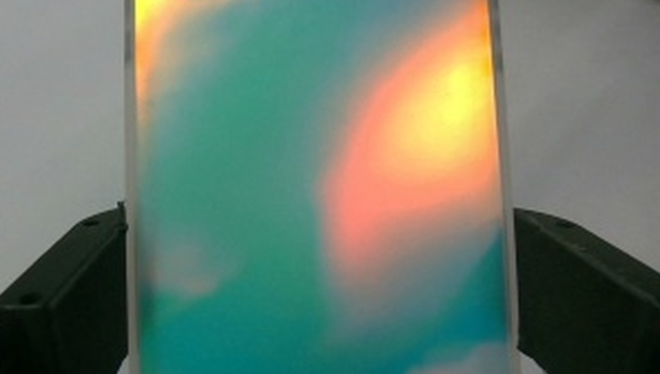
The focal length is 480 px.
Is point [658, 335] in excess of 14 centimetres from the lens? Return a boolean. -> False
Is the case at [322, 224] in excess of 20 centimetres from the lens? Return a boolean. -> False
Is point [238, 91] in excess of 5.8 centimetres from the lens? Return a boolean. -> True
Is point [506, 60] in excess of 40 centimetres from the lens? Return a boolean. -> False
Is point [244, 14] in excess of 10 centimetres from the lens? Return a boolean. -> False
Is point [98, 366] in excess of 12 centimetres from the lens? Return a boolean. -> False
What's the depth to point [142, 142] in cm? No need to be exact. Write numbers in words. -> Eight centimetres.
